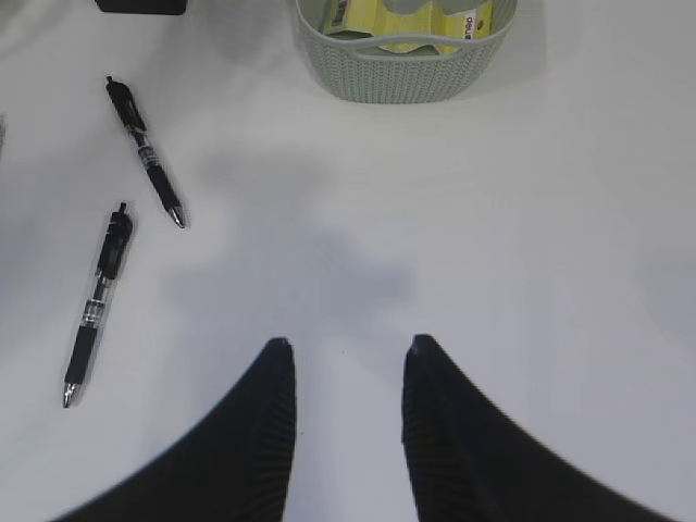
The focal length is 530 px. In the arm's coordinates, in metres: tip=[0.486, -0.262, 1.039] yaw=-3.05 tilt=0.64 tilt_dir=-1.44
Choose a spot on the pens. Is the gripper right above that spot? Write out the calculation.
Pens: at (97, 306)
Spot straight below the gripper: (349, 354)
Offset right in the picture ≈ -0.177 m
Offset up in the picture ≈ 0.034 m
Picture right, in the arm's axes = (cos(yaw), sin(yaw)) = (cos(-3.05), sin(-3.05)) = (-0.996, -0.091)
Picture up, in the arm's axes = (-sin(yaw), cos(yaw)) = (0.091, -0.996)
Move = offset right × picture right + offset up × picture up = -0.177 × (-0.996, -0.091) + 0.034 × (0.091, -0.996) = (0.179, -0.018) m
New position = tip + move = (0.486, -0.262) + (0.179, -0.018) = (0.665, -0.280) m
Length of the move = √(0.179² + (-0.018)²) = 0.180 m
Lined up (within 0.02 m)? 0.180 ≥ 0.02, so no
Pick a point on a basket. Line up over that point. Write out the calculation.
Basket: at (402, 64)
Spot straight below the gripper: (349, 354)
Offset right in the picture ≈ 0.038 m
Offset up in the picture ≈ 0.191 m
Picture right, in the arm's axes = (cos(yaw), sin(yaw)) = (cos(-3.05), sin(-3.05)) = (-0.996, -0.091)
Picture up, in the arm's axes = (-sin(yaw), cos(yaw)) = (0.091, -0.996)
Move = offset right × picture right + offset up × picture up = 0.038 × (-0.996, -0.091) + 0.191 × (0.091, -0.996) = (-0.020, -0.194) m
New position = tip + move = (0.486, -0.262) + (-0.020, -0.194) = (0.466, -0.456) m
Length of the move = √((-0.020)² + (-0.194)²) = 0.195 m
Already lined up (within 0.02 m)? 0.195 ≥ 0.02, so no
